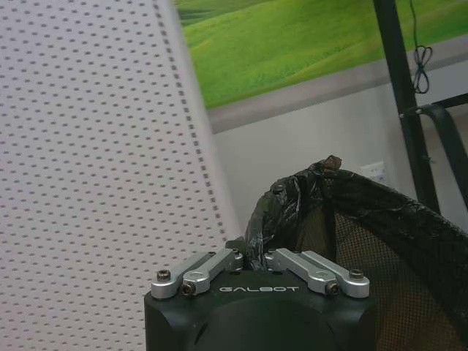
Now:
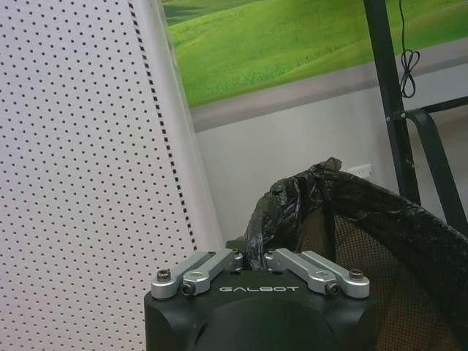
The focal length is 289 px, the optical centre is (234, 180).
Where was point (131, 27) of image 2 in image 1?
[155, 26]
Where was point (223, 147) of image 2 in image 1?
[235, 150]
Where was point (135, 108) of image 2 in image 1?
[162, 110]
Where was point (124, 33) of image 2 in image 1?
[149, 33]
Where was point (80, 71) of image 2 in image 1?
[104, 74]
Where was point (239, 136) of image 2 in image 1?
[251, 138]
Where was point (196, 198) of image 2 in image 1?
[225, 201]
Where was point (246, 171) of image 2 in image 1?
[258, 173]
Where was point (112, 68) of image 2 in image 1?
[137, 70]
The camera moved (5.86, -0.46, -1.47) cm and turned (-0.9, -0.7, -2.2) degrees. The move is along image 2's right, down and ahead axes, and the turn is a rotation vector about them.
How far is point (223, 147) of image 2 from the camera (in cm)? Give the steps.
In image 1: (235, 150)
Lens distortion: small
Corrected for the turn = (235, 150) rotated by (0.9, 0.7, 2.2) degrees = (240, 146)
Disparity in x = 240 - 223 = 17 px
Pixels from centre = 240 - 234 = 6 px
Depth = (focal length × move right - pixels from centre × move ahead) / disparity = (289 × 5.86 - 6 × (-1.47)) / 17 = (1693.54 - (-8.82)) / 17 = 1702.36 / 17 = 100.1 cm
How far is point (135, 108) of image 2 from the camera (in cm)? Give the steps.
In image 1: (162, 110)
Lens distortion: small
Corrected for the turn = (162, 110) rotated by (0.9, 0.7, 2.2) degrees = (168, 103)
Disparity in x = 168 - 135 = 33 px
Pixels from centre = 168 - 234 = -66 px
Depth = (focal length × move right - pixels from centre × move ahead) / disparity = (289 × 5.86 - (-66) × (-1.47)) / 33 = (1693.54 - 97.02) / 33 = 1596.52 / 33 = 48.4 cm
